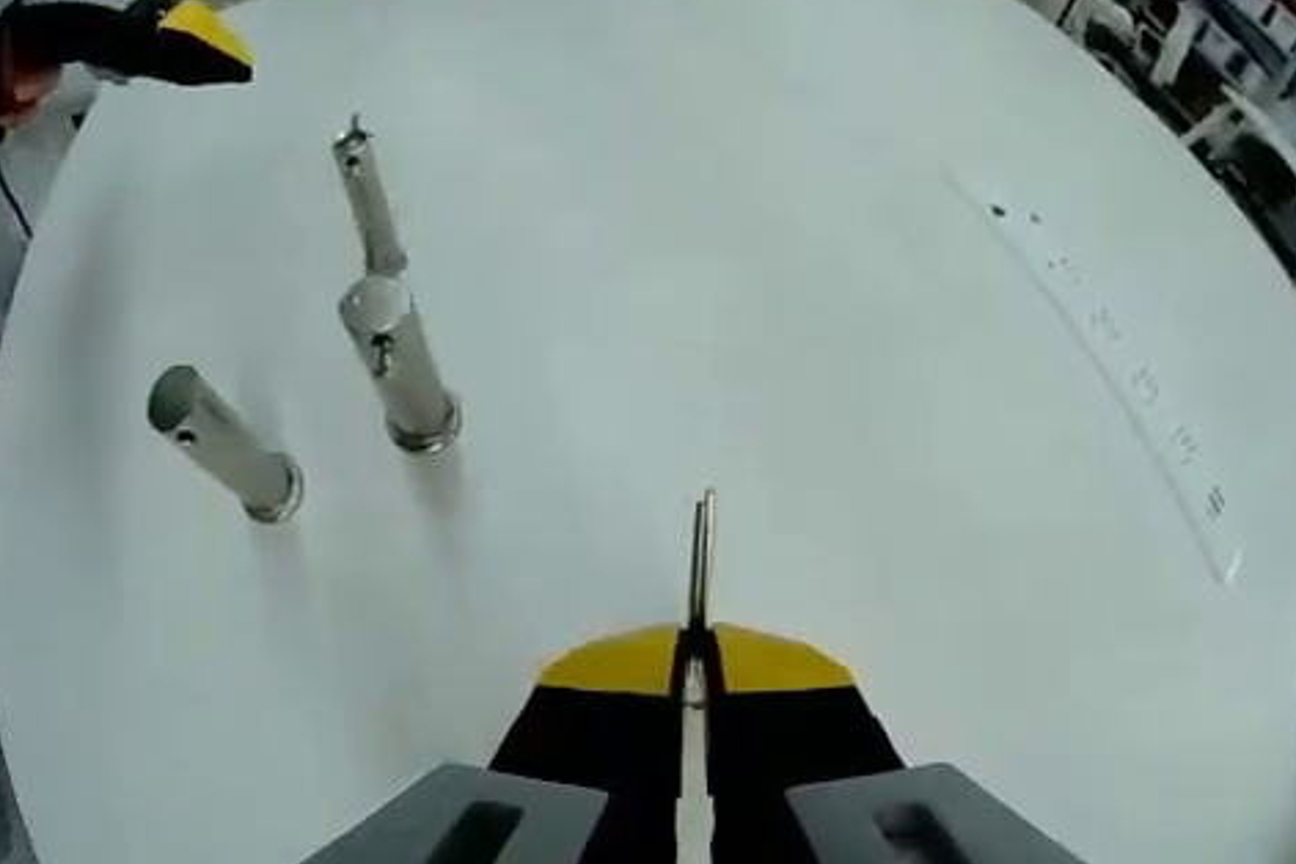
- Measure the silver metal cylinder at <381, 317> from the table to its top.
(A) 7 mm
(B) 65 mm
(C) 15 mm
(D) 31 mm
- (B) 65 mm
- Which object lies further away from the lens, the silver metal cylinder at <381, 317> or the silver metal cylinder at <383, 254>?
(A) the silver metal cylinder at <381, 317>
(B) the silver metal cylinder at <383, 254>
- (B) the silver metal cylinder at <383, 254>
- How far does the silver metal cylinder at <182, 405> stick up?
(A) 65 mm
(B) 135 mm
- (A) 65 mm
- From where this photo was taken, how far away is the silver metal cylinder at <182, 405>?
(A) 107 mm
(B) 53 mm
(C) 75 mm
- (A) 107 mm
